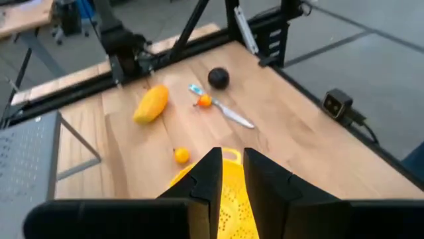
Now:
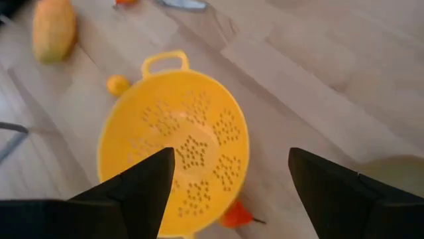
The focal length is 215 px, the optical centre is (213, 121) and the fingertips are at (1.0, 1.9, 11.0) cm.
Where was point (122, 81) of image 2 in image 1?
[186, 154]
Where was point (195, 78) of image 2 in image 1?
[240, 169]
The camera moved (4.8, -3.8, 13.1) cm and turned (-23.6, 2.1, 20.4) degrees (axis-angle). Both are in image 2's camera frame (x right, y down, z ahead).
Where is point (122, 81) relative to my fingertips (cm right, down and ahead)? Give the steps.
Match in image 1: (186, 154)
Lens distortion: small
Without the rotation = (186, 154) rotated by (23.6, -2.1, -20.4) degrees = (175, 75)
Parallax in x = 175 - 122 = 53 px
Pixels from centre = 175 - 213 = -38 px
Depth = (focal length * move right - pixels from centre * move ahead) / parallax = (215 * 4.8 - (-38) * 13.1) / 53 = (1032 - (-497.8)) / 53 = 1529.8 / 53 = 28.9 cm
Right of the camera: about -12.4 cm
Down from the camera: about -5.3 cm
Offset = (right, down, depth) - fingertips = (-12.4, -5.3, 28.9) - (1.0, 1.9, 11.0) = (-13.4, -7.2, 17.9) cm
Between the fingers? no
